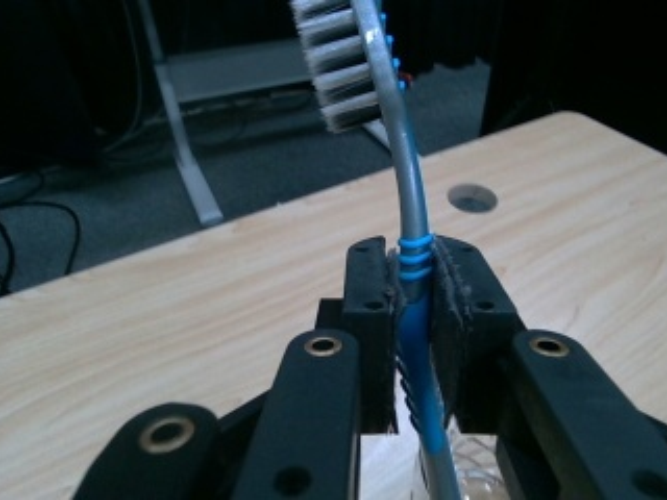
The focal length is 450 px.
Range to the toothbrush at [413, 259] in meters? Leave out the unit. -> 0.09
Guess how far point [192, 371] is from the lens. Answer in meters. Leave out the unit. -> 0.31
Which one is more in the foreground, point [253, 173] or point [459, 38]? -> point [253, 173]
